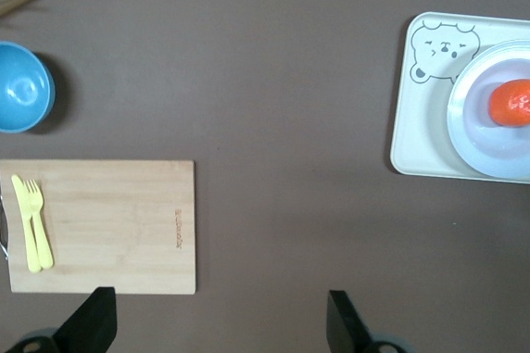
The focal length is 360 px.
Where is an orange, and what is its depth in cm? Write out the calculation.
Location: (514, 100)
Edge pixels: (513, 81), (513, 125)
Span in pixels = 125 - 81 = 44 px
True span: about 7.0 cm
Distance = focal length * true span / span in pixels = 360 * 7.0 / 44 = 57.3 cm
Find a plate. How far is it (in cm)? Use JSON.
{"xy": [499, 151], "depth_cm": 61.9}
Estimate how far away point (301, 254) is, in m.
0.644
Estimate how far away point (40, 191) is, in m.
0.607
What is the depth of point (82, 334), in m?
0.122
